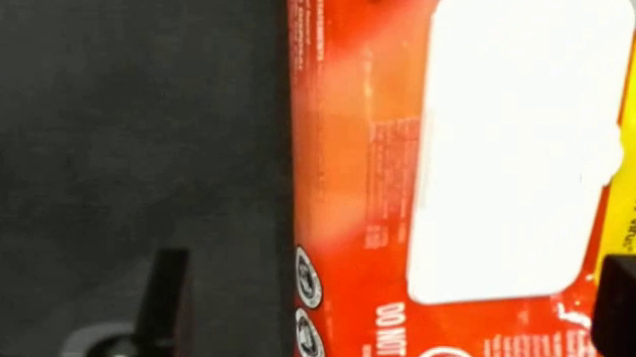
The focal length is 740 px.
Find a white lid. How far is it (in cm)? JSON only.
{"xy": [522, 148], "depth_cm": 23.3}
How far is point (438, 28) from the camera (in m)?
0.221
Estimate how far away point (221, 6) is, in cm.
25.8
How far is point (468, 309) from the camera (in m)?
0.265
